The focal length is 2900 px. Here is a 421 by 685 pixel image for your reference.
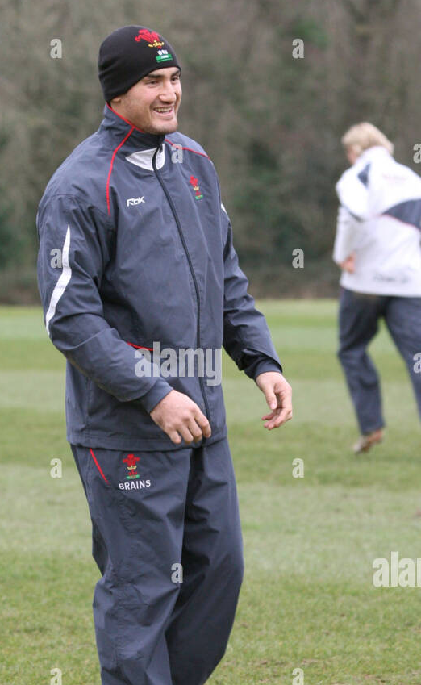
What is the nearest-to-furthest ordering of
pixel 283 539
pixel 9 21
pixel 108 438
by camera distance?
1. pixel 108 438
2. pixel 283 539
3. pixel 9 21

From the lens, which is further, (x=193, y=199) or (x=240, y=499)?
(x=240, y=499)

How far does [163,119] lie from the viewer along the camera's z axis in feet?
28.1

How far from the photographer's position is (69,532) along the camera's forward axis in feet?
54.9

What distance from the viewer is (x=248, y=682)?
11064mm

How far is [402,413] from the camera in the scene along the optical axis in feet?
91.3

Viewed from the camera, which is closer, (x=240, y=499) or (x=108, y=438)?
(x=108, y=438)

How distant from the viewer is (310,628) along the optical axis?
1252 cm

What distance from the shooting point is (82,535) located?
1657 centimetres

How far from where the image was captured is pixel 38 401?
1174 inches

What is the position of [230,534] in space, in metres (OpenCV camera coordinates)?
(0.06, 0.58, 8.80)

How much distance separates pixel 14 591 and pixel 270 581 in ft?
4.26

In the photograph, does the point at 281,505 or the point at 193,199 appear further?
the point at 281,505

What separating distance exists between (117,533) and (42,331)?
44.1 meters

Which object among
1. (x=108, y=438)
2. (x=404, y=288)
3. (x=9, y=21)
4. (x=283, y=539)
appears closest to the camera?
(x=108, y=438)

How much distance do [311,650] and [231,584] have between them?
9.78ft

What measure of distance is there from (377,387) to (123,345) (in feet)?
47.8

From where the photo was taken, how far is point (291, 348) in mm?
42866

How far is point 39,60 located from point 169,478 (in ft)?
220

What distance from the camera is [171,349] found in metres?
8.48

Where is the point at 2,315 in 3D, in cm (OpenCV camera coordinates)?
(-474, -61, 6598)

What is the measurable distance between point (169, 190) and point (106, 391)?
0.64 m

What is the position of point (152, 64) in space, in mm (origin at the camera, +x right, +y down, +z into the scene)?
(-172, -816, 8541)
